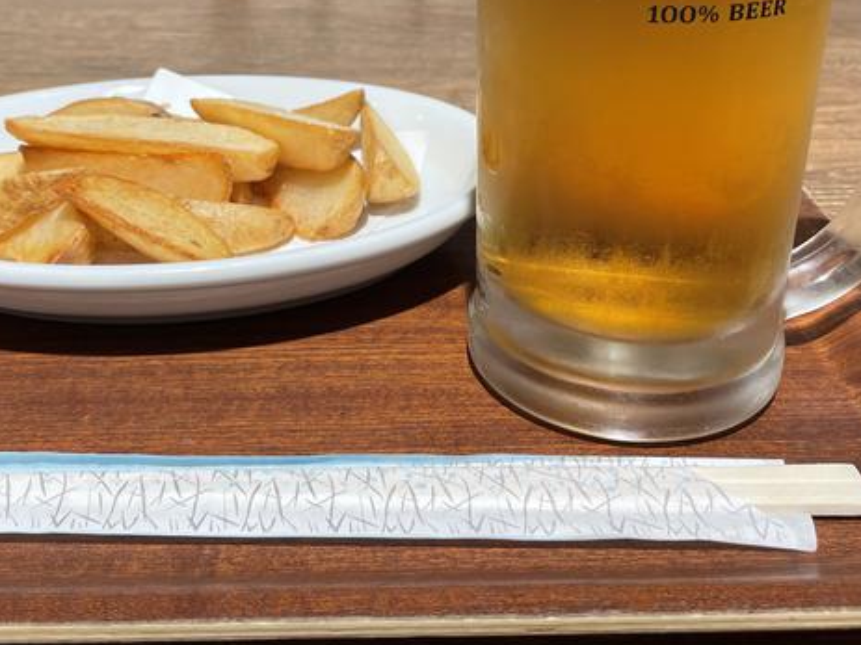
- the fried potato located at (149, 138) actual length: 3 inches.
- range to the pair of chopsticks: 13 inches.
- Euclidean the pair of chopsticks located at (794, 487)–the white oval plate located at (136, 289): 6 inches.
- camera range to the white oval plate: 14 inches.
